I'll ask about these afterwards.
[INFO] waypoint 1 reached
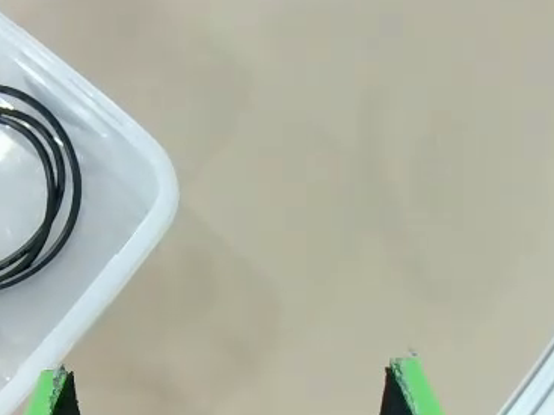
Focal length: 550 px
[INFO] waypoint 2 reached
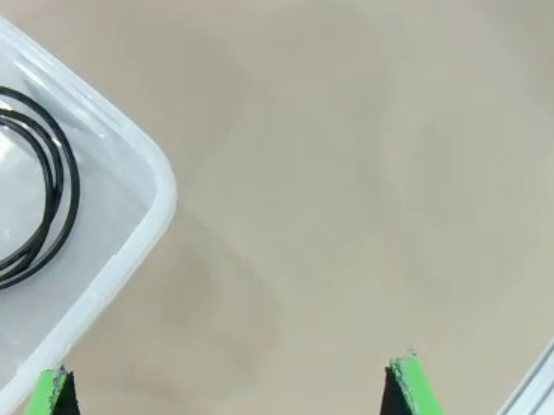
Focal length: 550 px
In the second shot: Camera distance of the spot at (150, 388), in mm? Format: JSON {"estimate_mm": 370}
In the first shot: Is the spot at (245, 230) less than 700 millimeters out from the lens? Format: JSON {"estimate": true}
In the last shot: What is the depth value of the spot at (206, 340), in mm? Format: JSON {"estimate_mm": 384}
